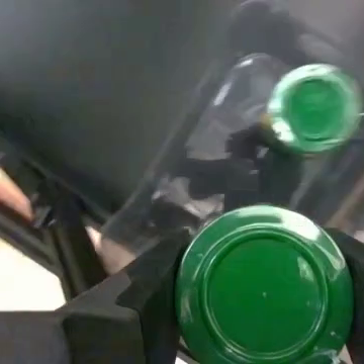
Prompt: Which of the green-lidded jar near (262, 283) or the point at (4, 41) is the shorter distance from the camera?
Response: The green-lidded jar near (262, 283).

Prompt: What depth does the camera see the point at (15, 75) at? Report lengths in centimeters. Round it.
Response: 31 centimeters.

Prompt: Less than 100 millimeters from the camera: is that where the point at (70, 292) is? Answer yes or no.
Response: No.

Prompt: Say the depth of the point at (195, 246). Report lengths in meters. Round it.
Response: 0.08 meters.

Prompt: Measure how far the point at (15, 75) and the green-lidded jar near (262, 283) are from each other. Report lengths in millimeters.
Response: 304 millimeters.

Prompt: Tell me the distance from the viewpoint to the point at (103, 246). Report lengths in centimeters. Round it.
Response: 29 centimeters.

